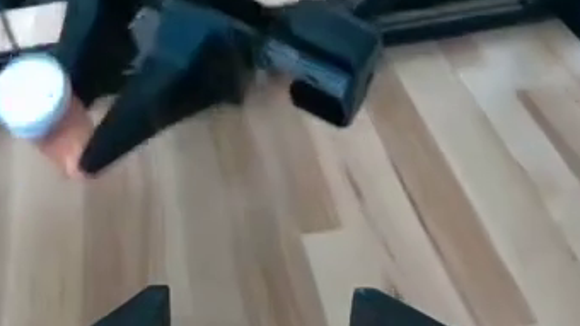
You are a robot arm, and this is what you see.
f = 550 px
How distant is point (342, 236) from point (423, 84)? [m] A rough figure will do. 0.19 m
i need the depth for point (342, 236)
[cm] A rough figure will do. 41 cm
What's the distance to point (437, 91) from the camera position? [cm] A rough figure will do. 53 cm
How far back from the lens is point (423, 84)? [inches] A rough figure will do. 21 in
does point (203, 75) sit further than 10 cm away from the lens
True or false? True
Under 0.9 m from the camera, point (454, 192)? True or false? True
